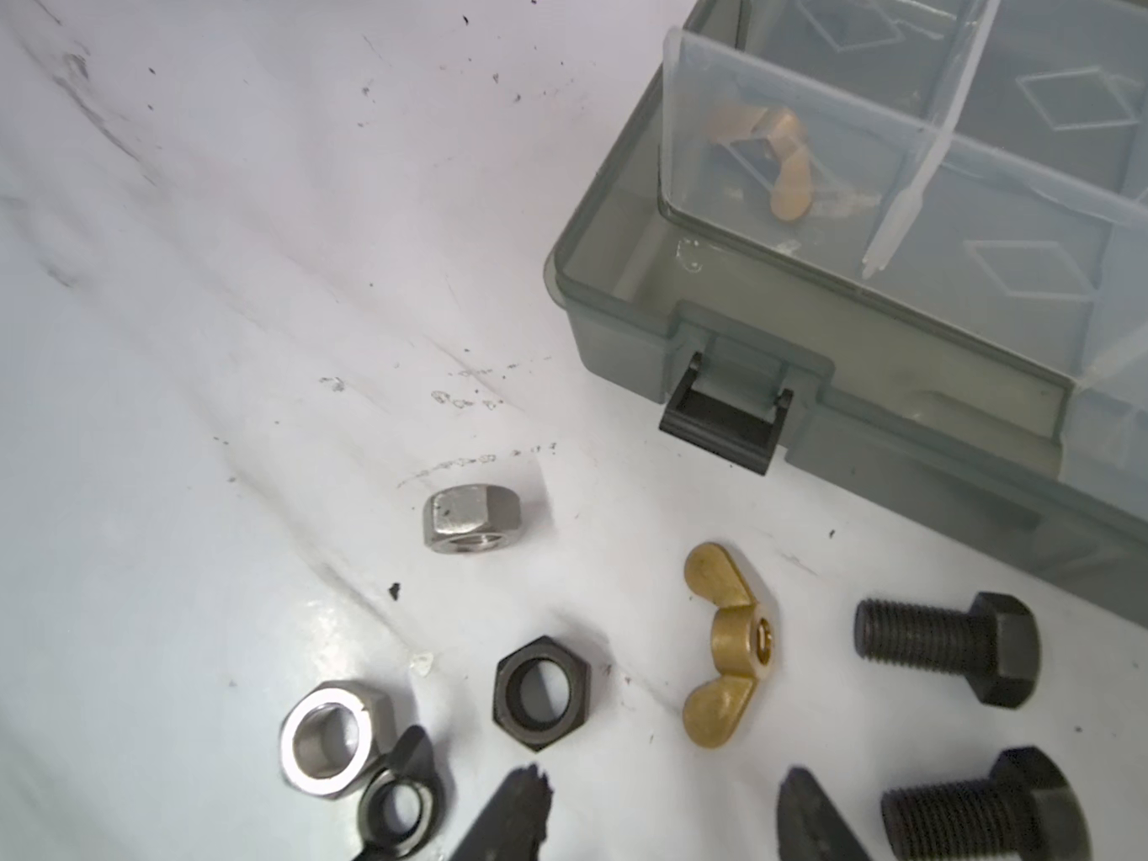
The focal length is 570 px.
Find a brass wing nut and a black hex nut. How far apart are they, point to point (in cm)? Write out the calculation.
Brass wing nut: pixel (743, 633), depth ≈ 14.3 cm
Black hex nut: pixel (535, 730), depth ≈ 14.1 cm
Gap in the image plane ≈ 5.7 cm
Depth gap = 14.3 - 14.1 = 0.2 cm
Straight-line distance = sqrt(gap in the image plane^2 + depth gap^2) = sqrt(5.7^2 + 0.2^2) = 5.7 cm
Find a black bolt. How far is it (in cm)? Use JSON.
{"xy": [1012, 811], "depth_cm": 13.1}
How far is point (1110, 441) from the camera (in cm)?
14.9
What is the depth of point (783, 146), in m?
0.151
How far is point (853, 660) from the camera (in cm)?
15.8
